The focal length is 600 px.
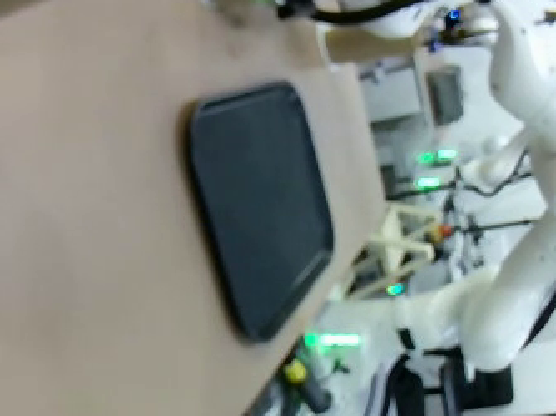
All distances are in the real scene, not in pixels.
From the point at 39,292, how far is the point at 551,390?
4.276 metres

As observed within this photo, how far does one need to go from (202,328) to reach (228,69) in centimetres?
30.4

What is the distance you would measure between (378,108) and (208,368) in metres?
2.500

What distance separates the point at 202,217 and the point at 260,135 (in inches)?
7.35

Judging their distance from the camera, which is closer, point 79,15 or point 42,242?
point 42,242

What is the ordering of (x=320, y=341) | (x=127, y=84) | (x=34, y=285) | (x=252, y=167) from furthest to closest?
(x=320, y=341), (x=252, y=167), (x=127, y=84), (x=34, y=285)

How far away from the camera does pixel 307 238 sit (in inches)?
32.37

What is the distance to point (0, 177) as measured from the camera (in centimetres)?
36.1

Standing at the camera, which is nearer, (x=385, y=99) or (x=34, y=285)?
(x=34, y=285)

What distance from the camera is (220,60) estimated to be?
672mm

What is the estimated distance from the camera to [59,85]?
1.384 feet

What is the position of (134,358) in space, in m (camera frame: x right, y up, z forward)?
(-0.113, -0.116, 0.455)

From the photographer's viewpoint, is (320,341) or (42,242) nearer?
(42,242)

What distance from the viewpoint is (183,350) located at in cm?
51.8

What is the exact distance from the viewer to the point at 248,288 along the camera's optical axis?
64.1 cm

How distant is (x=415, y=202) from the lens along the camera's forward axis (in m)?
2.724

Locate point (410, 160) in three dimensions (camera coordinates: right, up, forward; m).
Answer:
(0.635, 0.234, 2.873)

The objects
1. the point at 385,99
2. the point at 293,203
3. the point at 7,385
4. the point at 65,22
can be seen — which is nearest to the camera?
the point at 7,385

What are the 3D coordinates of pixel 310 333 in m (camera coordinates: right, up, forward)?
(0.062, -0.238, 1.138)

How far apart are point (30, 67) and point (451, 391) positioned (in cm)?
275.1

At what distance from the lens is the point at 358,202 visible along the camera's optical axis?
42.77 inches

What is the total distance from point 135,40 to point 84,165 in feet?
0.483

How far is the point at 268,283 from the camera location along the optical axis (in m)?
0.690
